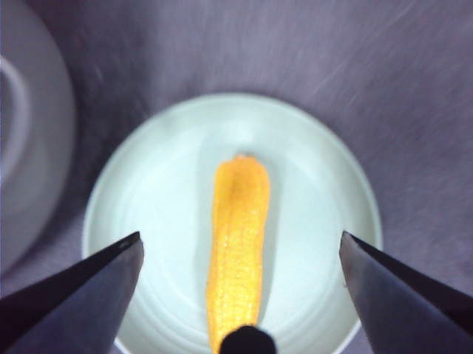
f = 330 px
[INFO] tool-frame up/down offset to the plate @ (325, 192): Down by 0.027 m.
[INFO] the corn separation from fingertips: 0.080 m.
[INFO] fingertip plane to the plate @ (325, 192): 0.108 m.
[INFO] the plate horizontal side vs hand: Right.
